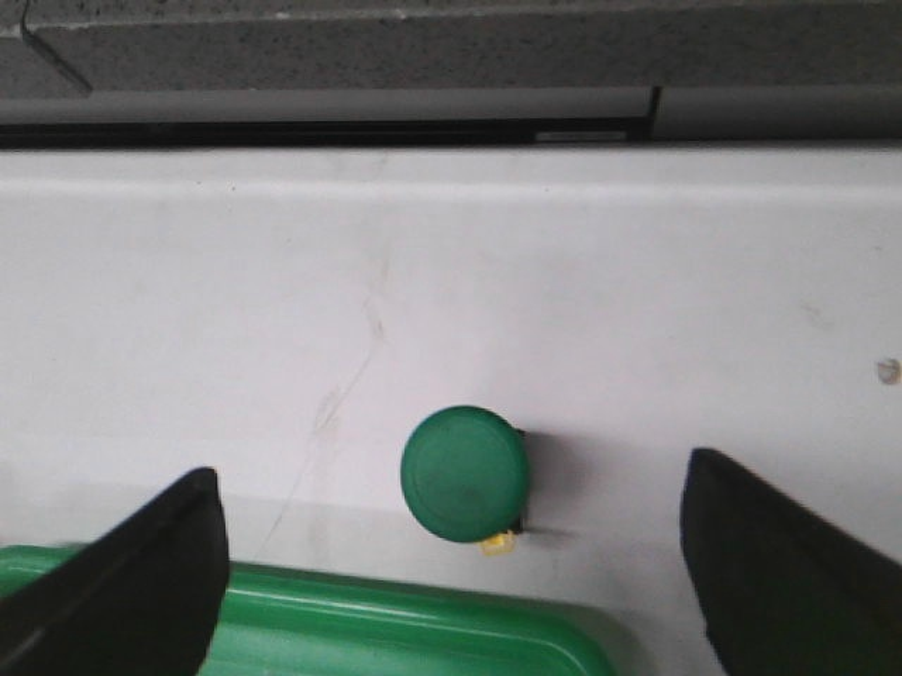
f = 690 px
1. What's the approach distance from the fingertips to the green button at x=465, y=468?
7.4 cm
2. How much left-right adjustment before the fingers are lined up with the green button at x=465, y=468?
right by 0.2 cm
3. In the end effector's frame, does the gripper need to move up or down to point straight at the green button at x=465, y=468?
down
